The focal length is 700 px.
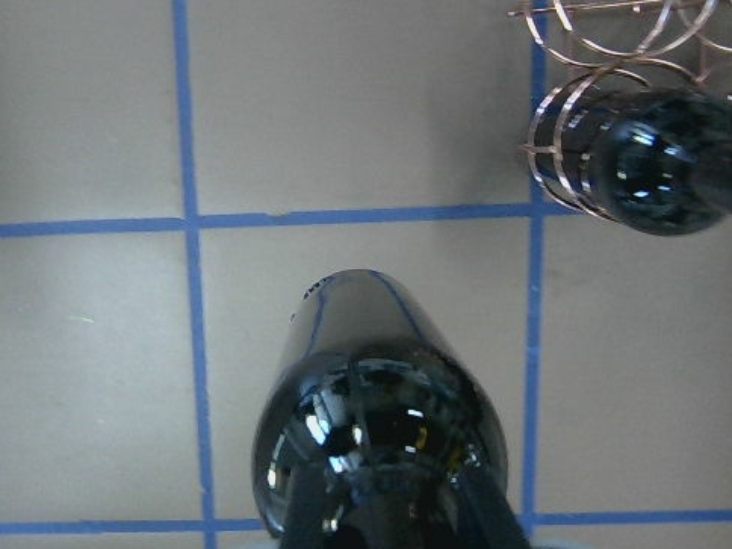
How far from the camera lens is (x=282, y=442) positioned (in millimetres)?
183

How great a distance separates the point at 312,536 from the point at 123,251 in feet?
1.361

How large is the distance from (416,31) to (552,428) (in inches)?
11.97

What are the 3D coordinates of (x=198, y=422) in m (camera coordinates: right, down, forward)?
(-0.127, 0.112, 0.530)

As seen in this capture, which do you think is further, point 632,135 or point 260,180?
point 260,180

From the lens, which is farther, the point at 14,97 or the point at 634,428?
the point at 634,428

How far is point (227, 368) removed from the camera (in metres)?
0.521

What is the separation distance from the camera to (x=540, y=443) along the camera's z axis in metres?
0.531

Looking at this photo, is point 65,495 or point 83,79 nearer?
point 83,79

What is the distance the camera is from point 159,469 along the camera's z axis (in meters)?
0.539

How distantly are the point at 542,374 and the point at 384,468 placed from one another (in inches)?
14.86

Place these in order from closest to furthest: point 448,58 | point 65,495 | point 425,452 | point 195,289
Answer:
point 425,452 < point 448,58 < point 195,289 < point 65,495

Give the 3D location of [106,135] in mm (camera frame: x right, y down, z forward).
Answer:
(-183, -98, 485)

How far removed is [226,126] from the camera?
483 mm

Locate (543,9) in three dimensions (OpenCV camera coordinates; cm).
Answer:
(11.8, -17.5, 46.0)

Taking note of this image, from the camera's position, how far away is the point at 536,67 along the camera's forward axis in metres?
0.472

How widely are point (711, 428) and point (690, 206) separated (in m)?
0.280

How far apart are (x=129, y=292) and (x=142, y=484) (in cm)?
15.3

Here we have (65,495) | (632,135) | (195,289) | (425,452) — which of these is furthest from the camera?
(65,495)

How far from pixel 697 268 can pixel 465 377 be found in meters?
0.369

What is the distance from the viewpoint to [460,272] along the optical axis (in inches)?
19.83

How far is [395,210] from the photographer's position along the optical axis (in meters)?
0.495

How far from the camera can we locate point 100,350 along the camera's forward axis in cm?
51.9
